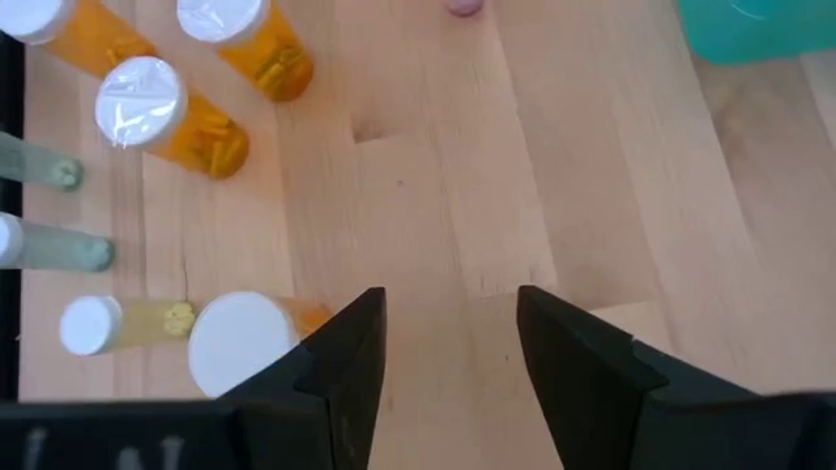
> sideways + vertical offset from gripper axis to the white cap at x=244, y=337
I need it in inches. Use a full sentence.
The in-plane displacement from the gripper axis to the white cap at x=244, y=337 amounts to 3.1in left and 1.6in down.
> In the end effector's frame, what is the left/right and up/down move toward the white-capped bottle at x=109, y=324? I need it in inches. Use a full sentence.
The alignment correction needed for the white-capped bottle at x=109, y=324 in the end effector's frame is 5.7in left and 1.7in down.
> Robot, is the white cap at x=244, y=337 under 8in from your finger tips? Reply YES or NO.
YES.
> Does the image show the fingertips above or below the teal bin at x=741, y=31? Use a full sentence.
In the image, the fingertips are below the teal bin at x=741, y=31.
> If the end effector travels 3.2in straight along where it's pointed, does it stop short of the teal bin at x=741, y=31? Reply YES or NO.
YES.
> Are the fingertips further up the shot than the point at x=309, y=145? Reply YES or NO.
NO.
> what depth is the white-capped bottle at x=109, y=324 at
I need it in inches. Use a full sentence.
From the viewpoint of this photo, the white-capped bottle at x=109, y=324 is 7.1in away.
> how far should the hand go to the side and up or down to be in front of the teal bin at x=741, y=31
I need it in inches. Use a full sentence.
For a straight-on approach to the teal bin at x=741, y=31, shift the end effector 5.5in right and 3.0in up.
